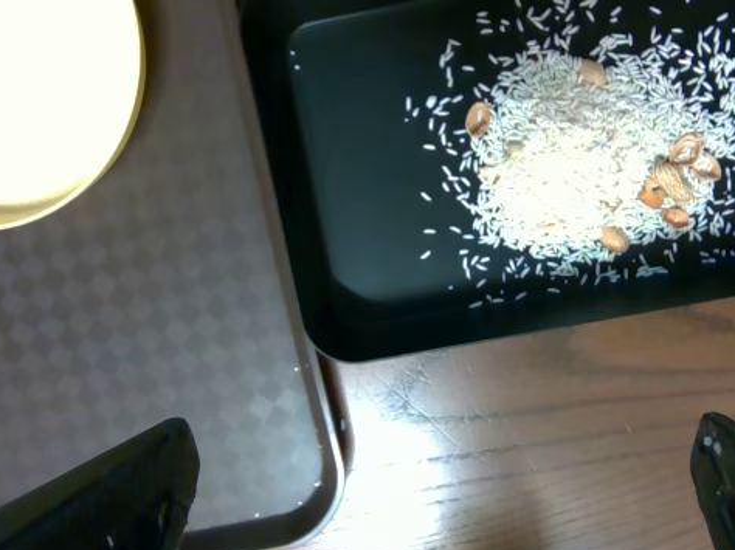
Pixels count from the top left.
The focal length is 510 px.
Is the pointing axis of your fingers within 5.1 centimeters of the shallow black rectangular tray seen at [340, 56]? no
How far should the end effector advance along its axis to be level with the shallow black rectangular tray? 21.9 centimeters from the fingertips.
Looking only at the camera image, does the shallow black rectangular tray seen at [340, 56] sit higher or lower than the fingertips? In the camera image, the shallow black rectangular tray seen at [340, 56] appears higher than the fingertips.
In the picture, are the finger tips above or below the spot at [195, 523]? In the picture, the finger tips are above the spot at [195, 523].
